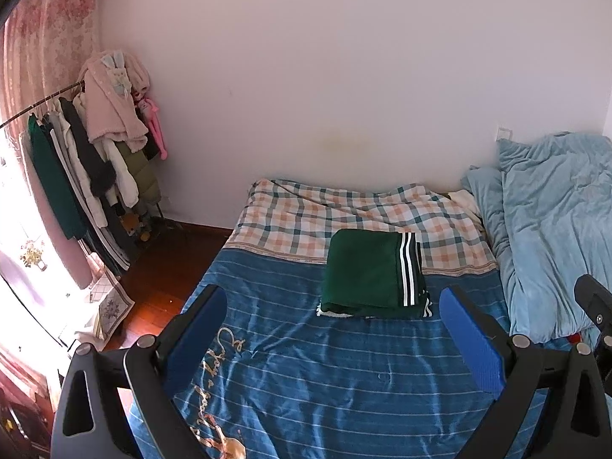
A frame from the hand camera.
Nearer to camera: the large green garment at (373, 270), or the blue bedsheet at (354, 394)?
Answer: The blue bedsheet.
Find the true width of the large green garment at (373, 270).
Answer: 36.7 centimetres.
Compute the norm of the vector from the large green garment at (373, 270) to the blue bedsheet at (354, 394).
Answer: 45.5 centimetres.
